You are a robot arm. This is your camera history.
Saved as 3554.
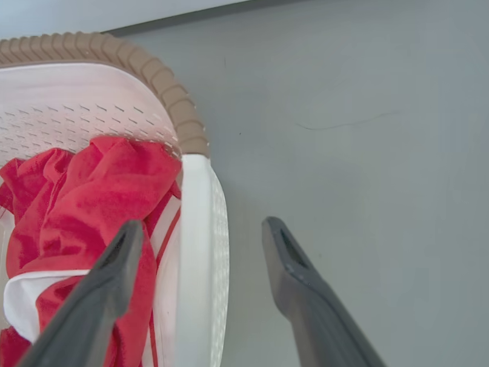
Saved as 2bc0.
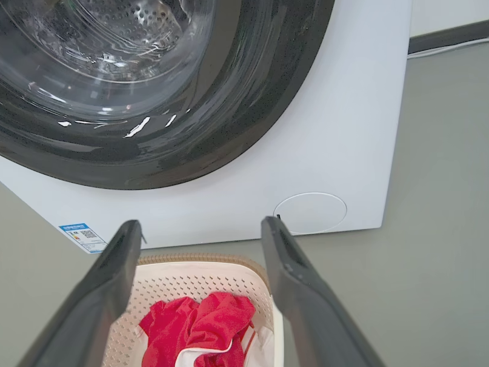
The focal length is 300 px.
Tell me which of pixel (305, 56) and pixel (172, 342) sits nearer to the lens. Pixel (305, 56).
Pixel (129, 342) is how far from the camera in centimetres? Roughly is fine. 50 cm.
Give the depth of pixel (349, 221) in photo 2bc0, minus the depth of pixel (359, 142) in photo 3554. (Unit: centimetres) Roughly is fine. 28 cm.
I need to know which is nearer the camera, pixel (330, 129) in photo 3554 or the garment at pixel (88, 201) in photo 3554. The garment at pixel (88, 201) in photo 3554.
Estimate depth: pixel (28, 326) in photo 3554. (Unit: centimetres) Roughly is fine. 17 cm.
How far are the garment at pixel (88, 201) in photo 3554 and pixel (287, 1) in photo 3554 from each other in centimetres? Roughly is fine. 24 cm.
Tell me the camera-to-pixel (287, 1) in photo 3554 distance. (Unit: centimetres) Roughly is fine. 27 cm.
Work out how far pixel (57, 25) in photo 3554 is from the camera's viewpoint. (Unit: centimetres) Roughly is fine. 24 cm.
